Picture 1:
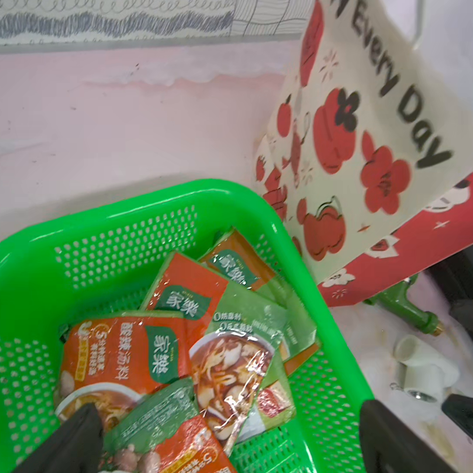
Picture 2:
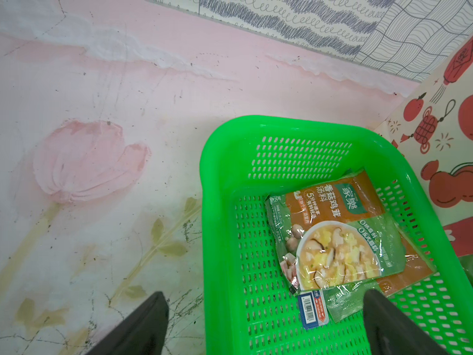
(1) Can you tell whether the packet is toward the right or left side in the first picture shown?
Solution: left
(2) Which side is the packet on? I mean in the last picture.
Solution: right
